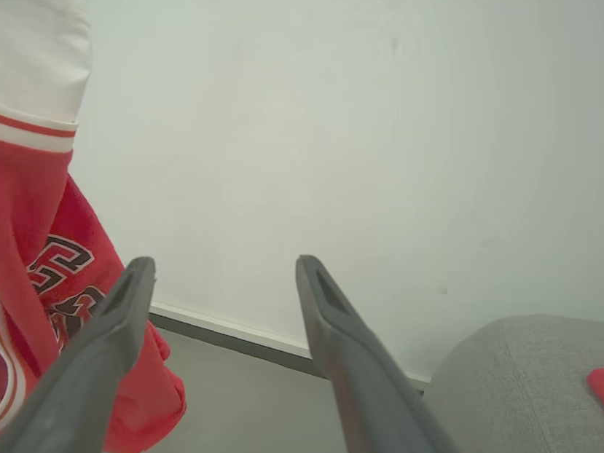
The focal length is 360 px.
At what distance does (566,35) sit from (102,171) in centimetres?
72.0

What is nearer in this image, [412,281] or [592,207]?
[592,207]

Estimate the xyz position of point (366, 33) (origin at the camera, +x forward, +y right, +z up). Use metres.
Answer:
(0.492, 0.080, 0.247)

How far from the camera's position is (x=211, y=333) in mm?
737

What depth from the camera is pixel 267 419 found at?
2.016ft

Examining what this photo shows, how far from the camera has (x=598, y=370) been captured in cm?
32.6

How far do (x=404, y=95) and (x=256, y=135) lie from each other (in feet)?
0.70

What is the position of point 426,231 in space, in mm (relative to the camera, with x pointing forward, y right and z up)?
(564, 181, -9)

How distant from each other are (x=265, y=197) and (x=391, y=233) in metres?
0.21

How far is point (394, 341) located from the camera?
2.092 feet

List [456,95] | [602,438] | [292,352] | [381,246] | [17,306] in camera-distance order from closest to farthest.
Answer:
[17,306] < [602,438] < [456,95] < [381,246] < [292,352]

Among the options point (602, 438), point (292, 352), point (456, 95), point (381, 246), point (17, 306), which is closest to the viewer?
point (17, 306)

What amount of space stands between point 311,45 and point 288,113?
9.1cm

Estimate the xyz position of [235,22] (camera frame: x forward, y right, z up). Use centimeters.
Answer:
(51.8, -9.5, 29.1)

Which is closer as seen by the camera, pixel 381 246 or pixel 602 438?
pixel 602 438

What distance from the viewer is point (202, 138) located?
589 millimetres

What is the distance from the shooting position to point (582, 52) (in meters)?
0.45

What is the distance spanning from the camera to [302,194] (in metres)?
0.58

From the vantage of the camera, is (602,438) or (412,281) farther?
(412,281)

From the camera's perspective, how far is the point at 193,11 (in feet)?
1.72

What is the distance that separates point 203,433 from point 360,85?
23.65 inches

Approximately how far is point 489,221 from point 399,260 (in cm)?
13.0

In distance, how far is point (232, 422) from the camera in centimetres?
59.7
